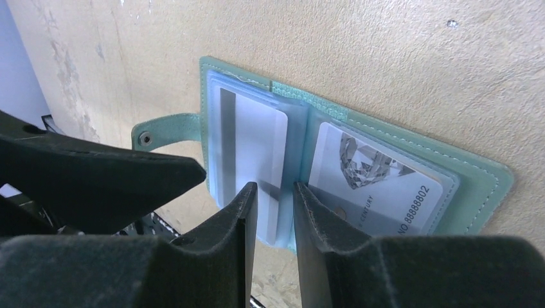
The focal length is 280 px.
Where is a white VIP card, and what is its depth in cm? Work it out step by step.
Location: (385, 192)
Edges: (314, 159), (438, 218)
Size in pixels = sqrt((438 - 314)^2 + (218 - 159)^2) = 137 px
Actual size ≈ 5.6 cm
Distance from the camera = focal length * actual size / size in pixels = 280 * 5.6 / 137 = 11.4 cm
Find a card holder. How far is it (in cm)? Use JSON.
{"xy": [481, 178], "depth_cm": 9.4}
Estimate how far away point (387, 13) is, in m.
0.096
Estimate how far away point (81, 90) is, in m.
0.353
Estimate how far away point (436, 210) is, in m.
0.103
